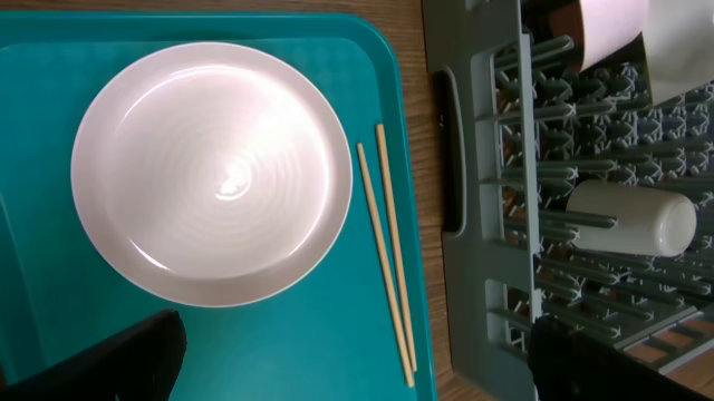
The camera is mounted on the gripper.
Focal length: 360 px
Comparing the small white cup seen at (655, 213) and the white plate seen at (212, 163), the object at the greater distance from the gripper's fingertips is the small white cup.
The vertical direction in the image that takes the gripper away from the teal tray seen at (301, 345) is up.
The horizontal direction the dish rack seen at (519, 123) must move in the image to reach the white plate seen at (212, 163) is left.
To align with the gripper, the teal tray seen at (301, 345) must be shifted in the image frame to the right.
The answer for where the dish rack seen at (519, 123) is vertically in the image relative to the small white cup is up.
